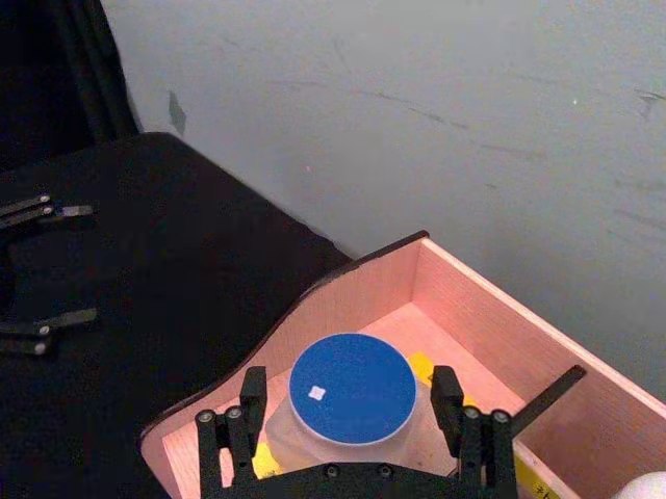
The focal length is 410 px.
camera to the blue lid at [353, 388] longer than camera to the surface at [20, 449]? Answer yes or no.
no
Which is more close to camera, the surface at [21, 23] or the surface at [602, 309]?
the surface at [602, 309]
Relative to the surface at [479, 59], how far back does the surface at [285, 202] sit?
269 millimetres
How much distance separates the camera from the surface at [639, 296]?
237 millimetres
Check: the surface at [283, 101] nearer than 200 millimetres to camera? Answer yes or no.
no
